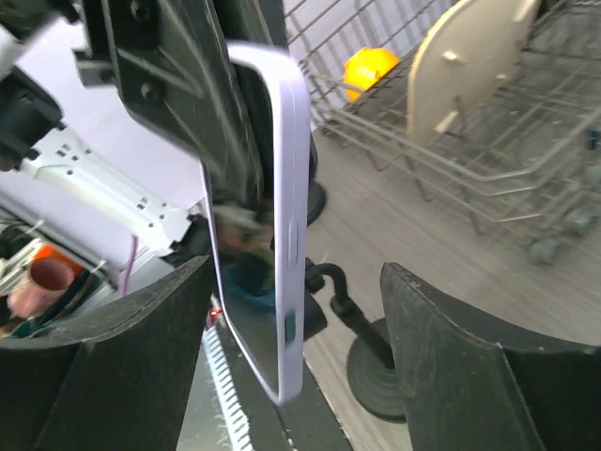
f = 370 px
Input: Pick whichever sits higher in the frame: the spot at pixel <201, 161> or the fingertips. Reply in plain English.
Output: In the frame, the spot at pixel <201, 161> appears higher than the fingertips.
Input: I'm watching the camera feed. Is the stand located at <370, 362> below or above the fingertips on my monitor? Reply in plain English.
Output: The stand located at <370, 362> appears below the fingertips in the camera image.
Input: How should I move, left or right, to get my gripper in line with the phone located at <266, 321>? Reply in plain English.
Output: The phone located at <266, 321> is positioned to the gripper's left.
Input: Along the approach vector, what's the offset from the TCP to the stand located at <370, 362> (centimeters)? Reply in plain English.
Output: The approach-axis offset between the TCP and the stand located at <370, 362> is 6.0 cm.
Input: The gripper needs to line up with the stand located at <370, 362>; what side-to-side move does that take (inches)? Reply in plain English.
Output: The left/right displacement of the stand located at <370, 362> relative to the tool tip is 3.0 in right.
